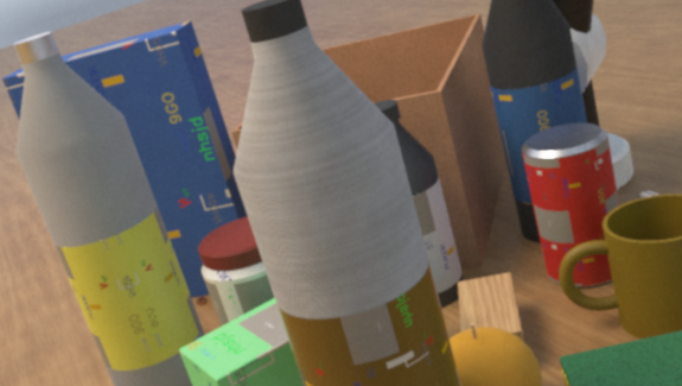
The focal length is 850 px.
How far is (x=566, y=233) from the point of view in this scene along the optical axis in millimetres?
684

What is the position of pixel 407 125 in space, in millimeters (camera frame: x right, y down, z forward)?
(58, -59, 747)

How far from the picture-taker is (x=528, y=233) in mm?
806

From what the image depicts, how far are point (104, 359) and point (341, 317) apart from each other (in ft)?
1.120

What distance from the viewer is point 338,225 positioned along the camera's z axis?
1.372 feet

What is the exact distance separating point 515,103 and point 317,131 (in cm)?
37.8

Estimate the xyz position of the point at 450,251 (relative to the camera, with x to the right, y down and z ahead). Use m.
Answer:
(0.093, 0.049, 0.730)

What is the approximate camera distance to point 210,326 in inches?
32.26

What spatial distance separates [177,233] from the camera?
86.3cm

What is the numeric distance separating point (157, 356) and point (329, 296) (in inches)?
12.02

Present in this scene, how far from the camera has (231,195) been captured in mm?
844

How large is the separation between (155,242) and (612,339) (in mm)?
355

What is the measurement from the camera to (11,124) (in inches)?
88.45

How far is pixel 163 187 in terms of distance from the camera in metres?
0.846

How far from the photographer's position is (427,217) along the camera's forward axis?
708 mm

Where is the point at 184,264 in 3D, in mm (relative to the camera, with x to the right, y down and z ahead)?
(-162, 74, 876)
